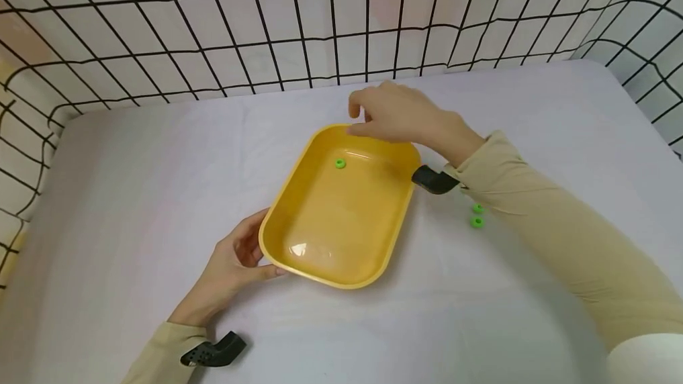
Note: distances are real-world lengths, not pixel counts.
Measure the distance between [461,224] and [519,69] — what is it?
1.238 ft

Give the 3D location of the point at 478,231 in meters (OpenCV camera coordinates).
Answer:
(0.194, 0.062, 0.460)

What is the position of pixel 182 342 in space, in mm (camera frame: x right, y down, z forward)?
(-169, 177, 360)

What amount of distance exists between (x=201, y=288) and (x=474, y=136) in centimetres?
34.7

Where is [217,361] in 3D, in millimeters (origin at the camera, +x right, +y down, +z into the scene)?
(-136, 207, 375)

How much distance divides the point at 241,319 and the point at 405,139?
0.32 meters

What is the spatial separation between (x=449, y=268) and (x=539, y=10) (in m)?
0.47

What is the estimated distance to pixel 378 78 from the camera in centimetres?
58.7

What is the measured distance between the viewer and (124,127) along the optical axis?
0.57 m

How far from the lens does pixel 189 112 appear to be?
580 millimetres

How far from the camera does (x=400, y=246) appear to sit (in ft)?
1.49

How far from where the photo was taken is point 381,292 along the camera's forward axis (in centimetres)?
43.3

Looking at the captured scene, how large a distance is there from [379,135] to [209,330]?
332 mm

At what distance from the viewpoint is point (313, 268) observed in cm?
43.5

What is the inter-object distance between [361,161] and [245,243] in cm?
22.0

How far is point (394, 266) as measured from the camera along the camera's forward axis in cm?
44.3

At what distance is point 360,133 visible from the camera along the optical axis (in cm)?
36.7

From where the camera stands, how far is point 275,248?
17.41 inches
